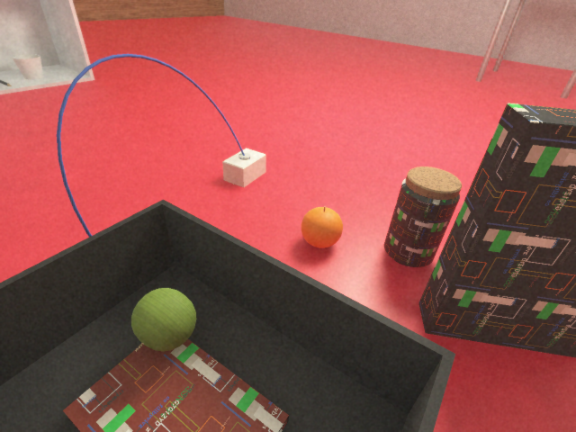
(1) Find the distance between the spot at pixel (6, 325) and the camera.
Solution: That's 343 mm.
(2) Which is at less depth: the book located at (174, 397) or the spot at pixel (452, 196)?
Solution: The book located at (174, 397) is in front.
(3) What's nearer the camera in this picture, the jar located at (421, 215) or the spot at pixel (25, 285)?
Solution: the spot at pixel (25, 285)
(4) Depth check: is the spot at pixel (542, 134) in front of the spot at pixel (124, 250) from the camera's point of view?
Solution: yes
